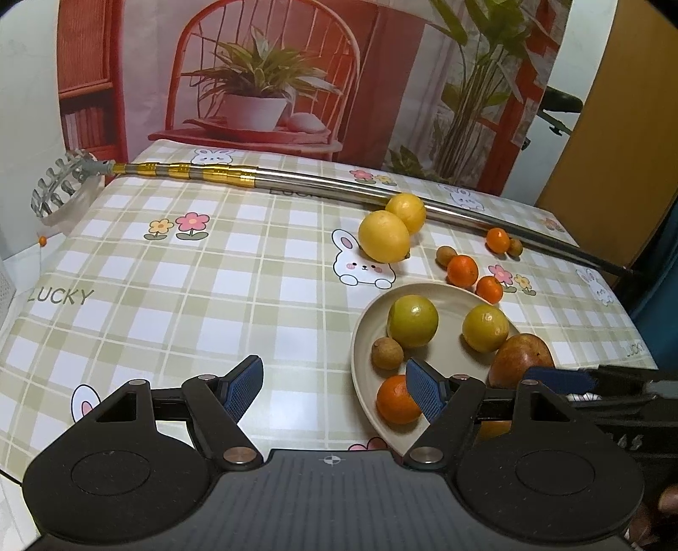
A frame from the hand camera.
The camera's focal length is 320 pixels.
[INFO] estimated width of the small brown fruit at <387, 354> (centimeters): 2.7
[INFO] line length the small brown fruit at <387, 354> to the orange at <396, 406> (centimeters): 4.6
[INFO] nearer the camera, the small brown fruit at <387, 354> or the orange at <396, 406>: orange
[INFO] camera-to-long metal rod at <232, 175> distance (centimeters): 41.2
